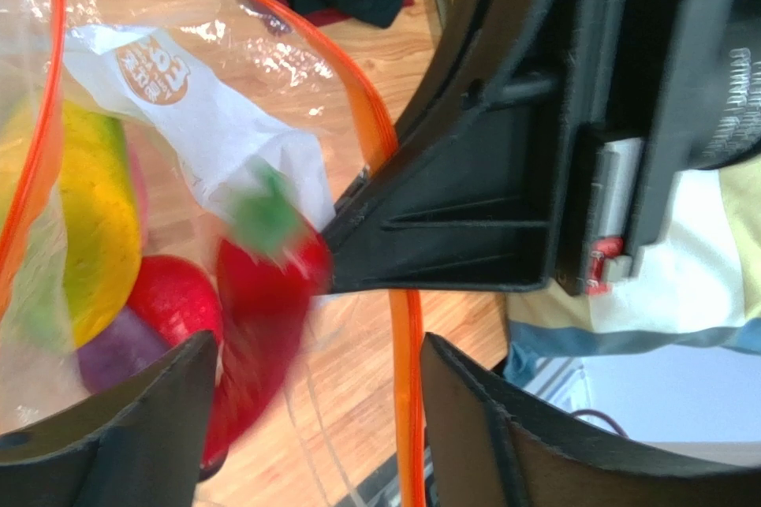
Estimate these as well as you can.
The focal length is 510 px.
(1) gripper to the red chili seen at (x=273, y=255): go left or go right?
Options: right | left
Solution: left
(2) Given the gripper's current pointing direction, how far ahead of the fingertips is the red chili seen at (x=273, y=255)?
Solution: 2.6cm.
